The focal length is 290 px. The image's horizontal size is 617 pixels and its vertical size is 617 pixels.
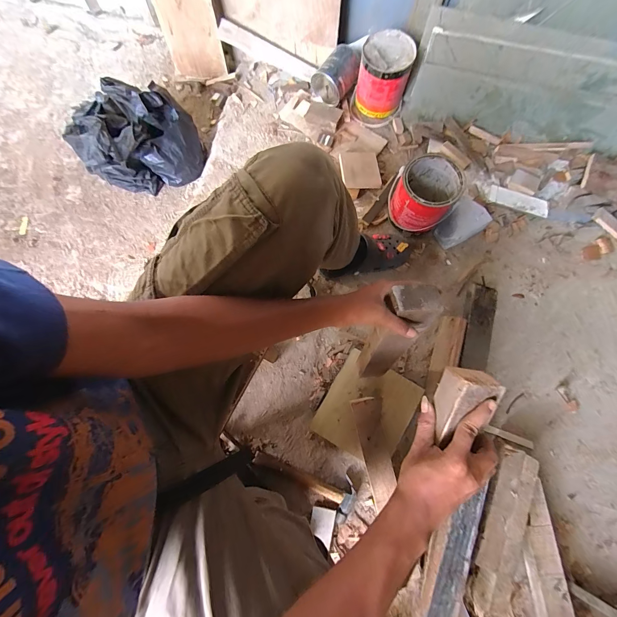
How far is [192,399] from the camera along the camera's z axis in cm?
39.4

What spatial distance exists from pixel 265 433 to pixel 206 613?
396 millimetres

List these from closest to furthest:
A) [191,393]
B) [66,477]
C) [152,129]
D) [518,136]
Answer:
[66,477] < [191,393] < [152,129] < [518,136]

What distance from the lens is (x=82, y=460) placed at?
9.05 inches

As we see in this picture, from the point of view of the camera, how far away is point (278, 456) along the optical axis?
0.695m

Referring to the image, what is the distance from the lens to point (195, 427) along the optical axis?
394 mm

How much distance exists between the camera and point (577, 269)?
2.778ft

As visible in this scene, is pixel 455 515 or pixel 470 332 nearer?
pixel 455 515

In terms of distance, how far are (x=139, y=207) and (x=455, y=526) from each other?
3.815ft

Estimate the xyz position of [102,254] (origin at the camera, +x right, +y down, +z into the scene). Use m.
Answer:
(-0.615, -0.162, 0.876)

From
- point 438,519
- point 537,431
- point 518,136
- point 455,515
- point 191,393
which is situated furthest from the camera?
point 518,136

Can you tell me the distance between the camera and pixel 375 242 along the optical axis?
2.615 ft

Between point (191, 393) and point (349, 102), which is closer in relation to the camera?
point (191, 393)

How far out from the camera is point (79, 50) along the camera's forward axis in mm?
1075

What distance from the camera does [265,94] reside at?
984 millimetres

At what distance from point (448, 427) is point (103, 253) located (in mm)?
990

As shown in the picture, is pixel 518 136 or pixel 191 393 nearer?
pixel 191 393

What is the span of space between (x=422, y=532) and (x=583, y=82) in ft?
4.056

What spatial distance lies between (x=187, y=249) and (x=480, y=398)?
0.393 metres

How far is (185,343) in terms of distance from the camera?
301mm

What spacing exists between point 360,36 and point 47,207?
1.172 meters

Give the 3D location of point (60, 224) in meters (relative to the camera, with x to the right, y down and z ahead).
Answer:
(-0.747, -0.252, 0.883)

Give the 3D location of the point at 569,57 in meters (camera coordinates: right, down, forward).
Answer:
(0.727, -0.699, 0.818)
